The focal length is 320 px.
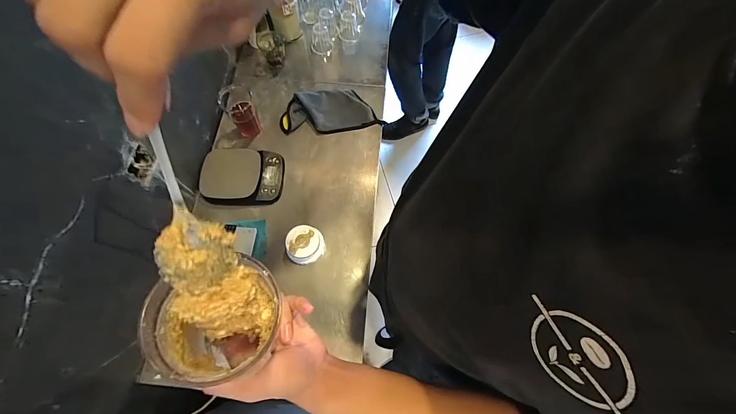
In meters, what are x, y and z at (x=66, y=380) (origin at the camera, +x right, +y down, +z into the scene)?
(-0.476, 0.275, 0.508)

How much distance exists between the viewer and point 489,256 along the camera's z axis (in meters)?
0.24

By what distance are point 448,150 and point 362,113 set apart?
1.979 feet

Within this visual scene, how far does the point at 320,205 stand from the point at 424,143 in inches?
40.44

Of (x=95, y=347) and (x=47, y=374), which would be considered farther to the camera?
(x=95, y=347)

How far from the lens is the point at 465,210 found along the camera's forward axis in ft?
0.88

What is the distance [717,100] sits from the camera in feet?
0.45

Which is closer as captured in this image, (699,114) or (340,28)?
(699,114)

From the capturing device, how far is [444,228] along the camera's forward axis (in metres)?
0.29

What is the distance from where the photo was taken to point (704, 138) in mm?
139

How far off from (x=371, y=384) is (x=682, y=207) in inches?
11.92

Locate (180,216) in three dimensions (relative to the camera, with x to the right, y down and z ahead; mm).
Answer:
(-109, 6, 188)

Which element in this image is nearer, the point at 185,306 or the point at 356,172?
the point at 185,306

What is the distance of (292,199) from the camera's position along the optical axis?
81.6 cm

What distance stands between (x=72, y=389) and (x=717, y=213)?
78.6 cm

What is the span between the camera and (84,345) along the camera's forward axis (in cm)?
53.4

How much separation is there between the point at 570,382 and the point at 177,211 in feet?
0.81

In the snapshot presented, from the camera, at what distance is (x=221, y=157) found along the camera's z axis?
80.1 cm

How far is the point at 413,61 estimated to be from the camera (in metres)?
1.42

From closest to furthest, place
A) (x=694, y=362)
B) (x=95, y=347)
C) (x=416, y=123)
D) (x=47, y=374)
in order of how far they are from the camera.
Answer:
(x=694, y=362), (x=47, y=374), (x=95, y=347), (x=416, y=123)

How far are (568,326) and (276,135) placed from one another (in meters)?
0.82

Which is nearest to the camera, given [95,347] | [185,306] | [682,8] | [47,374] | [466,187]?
[682,8]

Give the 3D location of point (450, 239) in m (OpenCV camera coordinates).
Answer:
(0.072, 0.028, 0.281)
